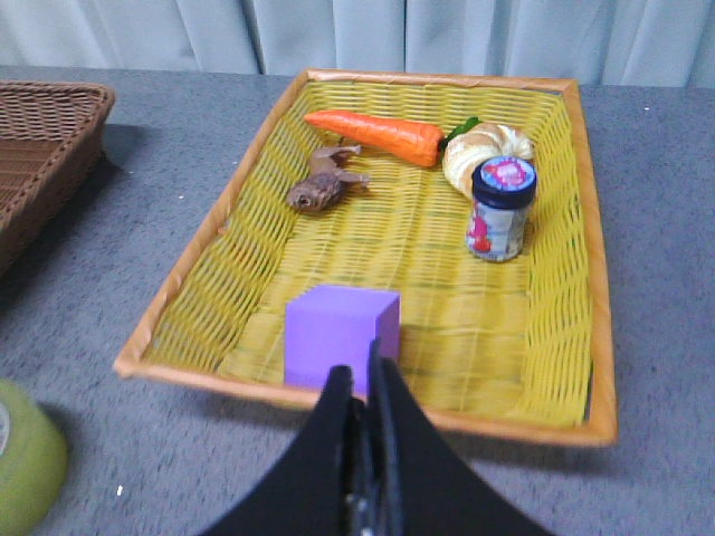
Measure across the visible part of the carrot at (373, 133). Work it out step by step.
Actual size ≈ 14.0 cm
Opposite edges: (303, 119), (439, 147)
Size in pixels = √((439 - 303)² + (147 - 119)²) = 139 px
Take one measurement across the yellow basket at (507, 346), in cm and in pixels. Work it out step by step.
Actual size ≈ 29.9 cm
Opposite edges: (188, 247), (604, 263)
Size in pixels = √((604 - 188)² + (263 - 247)²) = 416 px
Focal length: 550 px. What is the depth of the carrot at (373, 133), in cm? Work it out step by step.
Distance from the camera = focal length · actual size / size in pixels = 550 · 14.0 / 139 = 55.4 cm
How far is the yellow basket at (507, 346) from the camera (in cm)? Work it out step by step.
Distance from the camera = focal length · actual size / size in pixels = 550 · 29.9 / 416 = 39.5 cm
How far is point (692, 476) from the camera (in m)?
0.343
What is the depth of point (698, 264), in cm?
46.4
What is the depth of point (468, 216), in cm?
50.8
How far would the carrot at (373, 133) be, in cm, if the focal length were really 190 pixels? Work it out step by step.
Distance from the camera = focal length · actual size / size in pixels = 190 · 14.0 / 139 = 19.1 cm
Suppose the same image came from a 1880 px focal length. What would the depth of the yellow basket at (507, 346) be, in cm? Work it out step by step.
Distance from the camera = focal length · actual size / size in pixels = 1880 · 29.9 / 416 = 135.1 cm
